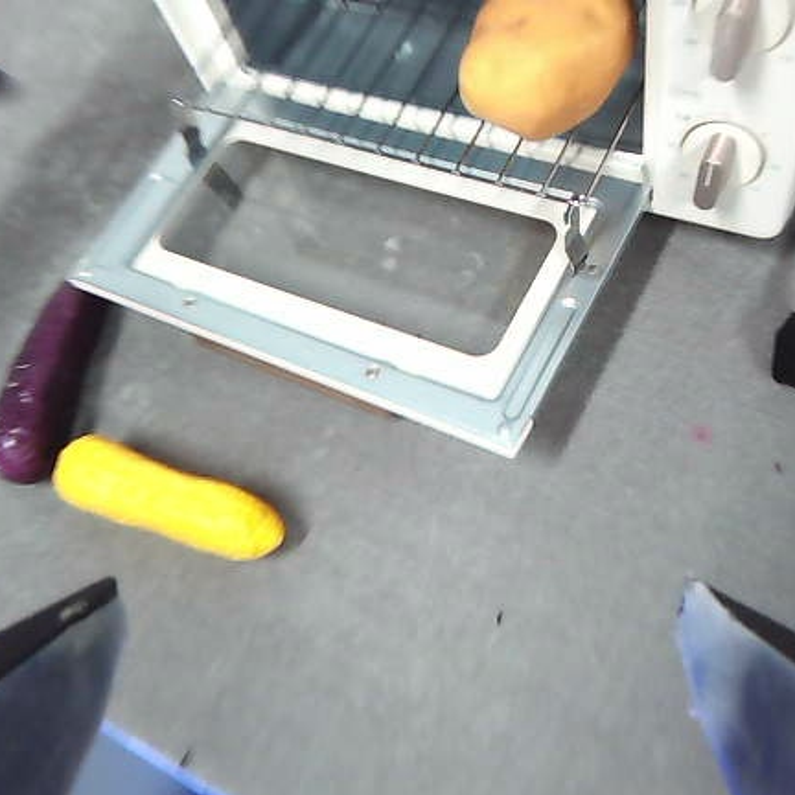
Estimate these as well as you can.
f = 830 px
Input: Would a gripper moving from the yellow corn cob @ column 107, row 479 to the potato @ column 545, row 63 need to go leftward in the frame?
Output: no
Input: Suppose the potato @ column 545, row 63 stays put and the yellow corn cob @ column 107, row 479 is blown away from it. Would the yellow corn cob @ column 107, row 479 drift to the right in the photo?
Output: no
Input: If the photo is revealed on screen with an upward wipe, which of the potato @ column 545, row 63 or the yellow corn cob @ column 107, row 479 shows up first?
Output: the yellow corn cob
